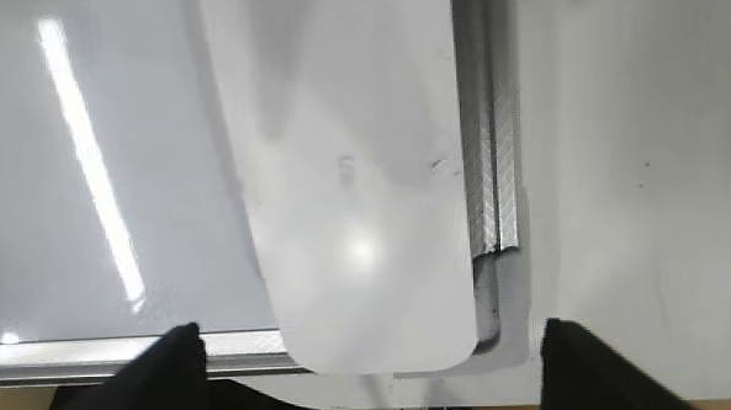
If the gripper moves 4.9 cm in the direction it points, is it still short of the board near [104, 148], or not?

yes

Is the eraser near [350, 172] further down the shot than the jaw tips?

no

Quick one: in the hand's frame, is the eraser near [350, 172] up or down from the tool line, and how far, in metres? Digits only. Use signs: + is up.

0.02

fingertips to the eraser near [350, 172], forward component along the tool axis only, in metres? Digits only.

0.06

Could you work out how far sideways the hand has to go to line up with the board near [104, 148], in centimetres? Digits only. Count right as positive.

-9

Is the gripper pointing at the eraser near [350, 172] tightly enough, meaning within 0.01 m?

no

